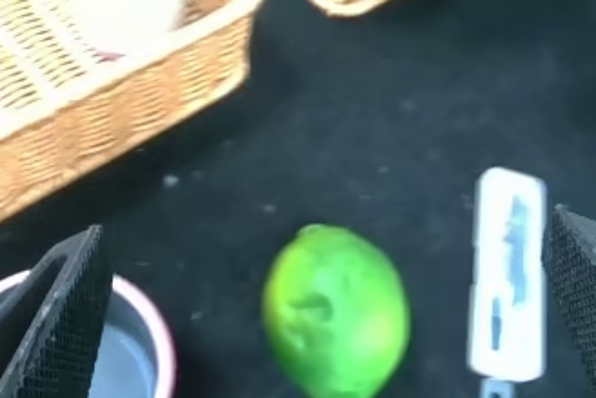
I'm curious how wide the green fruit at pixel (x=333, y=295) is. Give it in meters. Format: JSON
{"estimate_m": 0.070}
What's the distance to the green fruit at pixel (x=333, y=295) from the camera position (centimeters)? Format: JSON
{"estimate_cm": 25.2}
